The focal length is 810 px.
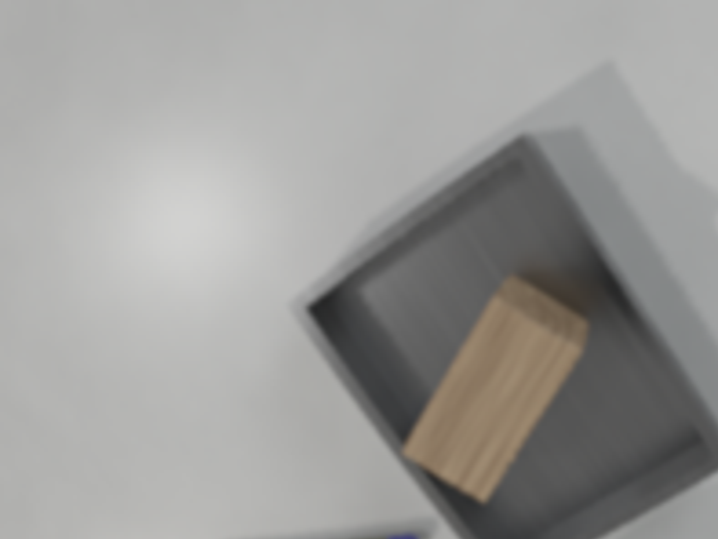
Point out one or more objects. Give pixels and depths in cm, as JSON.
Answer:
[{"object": "block", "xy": [497, 387], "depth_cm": 22.3}, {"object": "tray", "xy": [595, 416], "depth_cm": 25.1}]

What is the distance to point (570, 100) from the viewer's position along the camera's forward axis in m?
0.241

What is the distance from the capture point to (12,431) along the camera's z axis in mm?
336

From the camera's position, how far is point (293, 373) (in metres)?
0.286

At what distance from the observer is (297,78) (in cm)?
26.8
